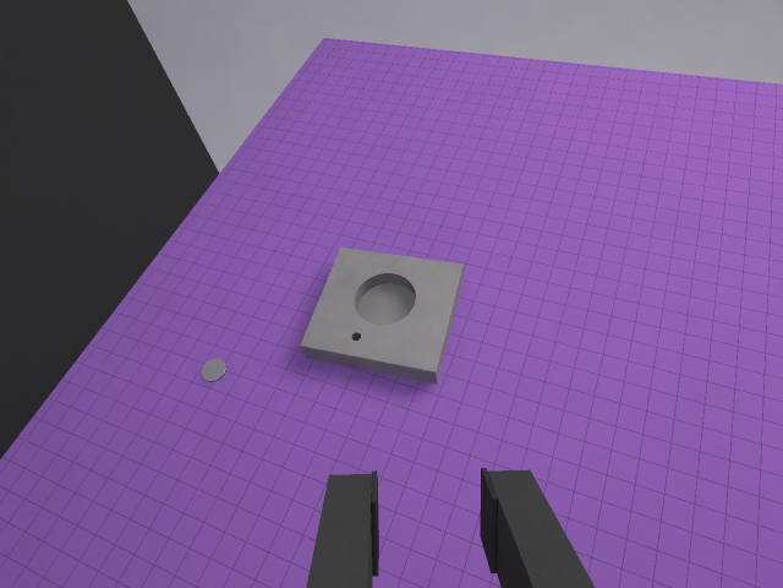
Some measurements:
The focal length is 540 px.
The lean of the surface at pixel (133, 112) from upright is 0°.
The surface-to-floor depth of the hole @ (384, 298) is 1.3cm.
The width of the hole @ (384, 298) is 4.4cm.
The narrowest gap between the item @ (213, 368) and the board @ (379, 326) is 5.9cm.
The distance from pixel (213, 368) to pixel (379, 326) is 12.6cm.
